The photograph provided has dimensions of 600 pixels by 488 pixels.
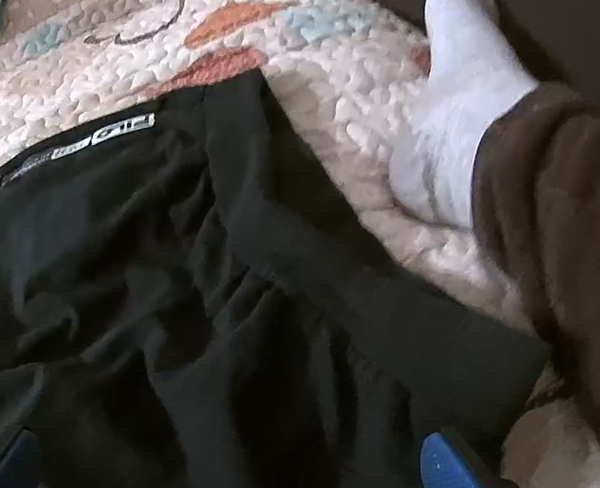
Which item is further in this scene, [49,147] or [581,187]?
[49,147]

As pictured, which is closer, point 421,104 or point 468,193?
point 468,193

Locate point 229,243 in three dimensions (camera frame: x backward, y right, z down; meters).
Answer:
(-0.214, -0.033, 0.000)

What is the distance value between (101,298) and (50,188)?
0.111 meters

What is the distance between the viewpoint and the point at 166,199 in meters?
0.230

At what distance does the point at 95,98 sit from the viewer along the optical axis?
12.71 inches

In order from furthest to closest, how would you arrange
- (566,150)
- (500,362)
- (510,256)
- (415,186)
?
(415,186) → (510,256) → (566,150) → (500,362)

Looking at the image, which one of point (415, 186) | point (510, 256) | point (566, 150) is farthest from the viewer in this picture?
point (415, 186)

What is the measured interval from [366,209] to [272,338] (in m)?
0.099

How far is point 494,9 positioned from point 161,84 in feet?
0.841

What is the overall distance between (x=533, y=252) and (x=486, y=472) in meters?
0.110

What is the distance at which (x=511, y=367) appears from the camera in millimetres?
132

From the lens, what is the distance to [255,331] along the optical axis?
0.571ft

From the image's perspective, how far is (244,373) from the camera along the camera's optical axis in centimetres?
16.3

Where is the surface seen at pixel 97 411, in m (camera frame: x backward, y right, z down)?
(-0.159, -0.079, 0.066)

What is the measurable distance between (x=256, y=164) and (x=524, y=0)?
226 mm

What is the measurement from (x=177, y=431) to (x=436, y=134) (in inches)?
7.49

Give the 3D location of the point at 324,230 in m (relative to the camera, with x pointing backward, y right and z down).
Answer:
(-0.204, 0.011, -0.006)

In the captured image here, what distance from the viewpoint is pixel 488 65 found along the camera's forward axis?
8.76 inches

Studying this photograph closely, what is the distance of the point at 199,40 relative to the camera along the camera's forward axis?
369 millimetres

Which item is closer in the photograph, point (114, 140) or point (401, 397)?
point (401, 397)

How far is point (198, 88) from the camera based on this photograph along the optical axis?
0.282m

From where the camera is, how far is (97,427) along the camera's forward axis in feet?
0.509
